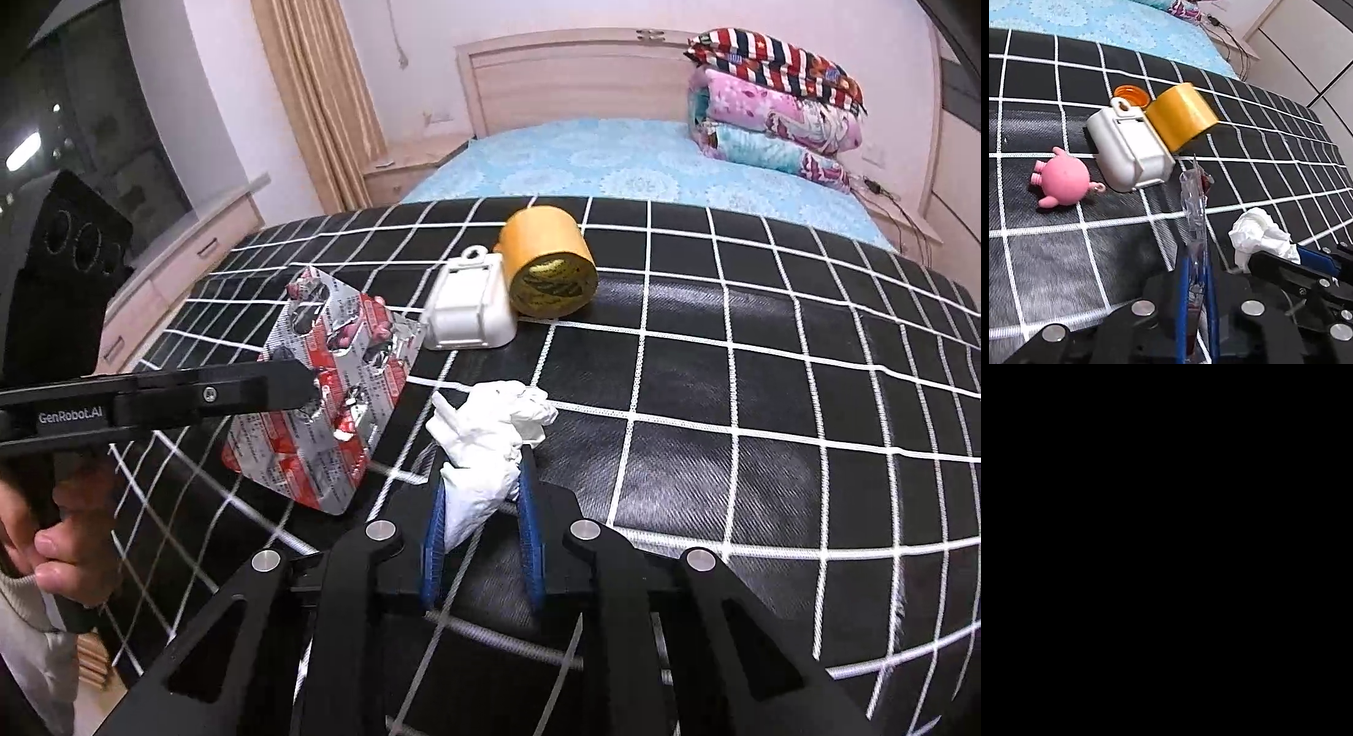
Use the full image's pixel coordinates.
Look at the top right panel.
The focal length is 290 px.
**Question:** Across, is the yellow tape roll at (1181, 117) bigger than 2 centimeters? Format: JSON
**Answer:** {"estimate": true}

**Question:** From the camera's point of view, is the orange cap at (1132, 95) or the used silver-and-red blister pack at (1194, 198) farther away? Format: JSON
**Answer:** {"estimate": "orange cap"}

